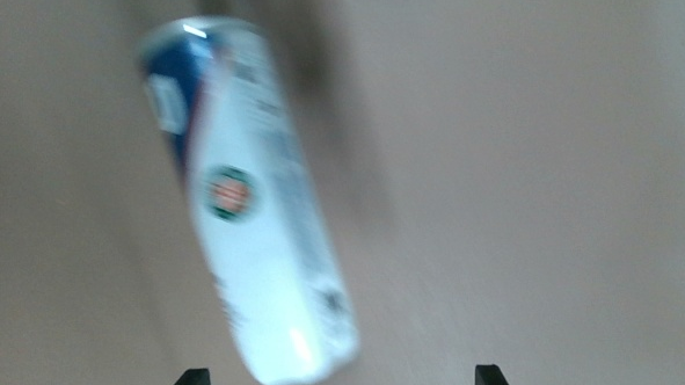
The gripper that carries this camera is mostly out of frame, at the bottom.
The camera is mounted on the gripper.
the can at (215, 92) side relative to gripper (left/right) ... left
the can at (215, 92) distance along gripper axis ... 0.088 m
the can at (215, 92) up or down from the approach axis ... up
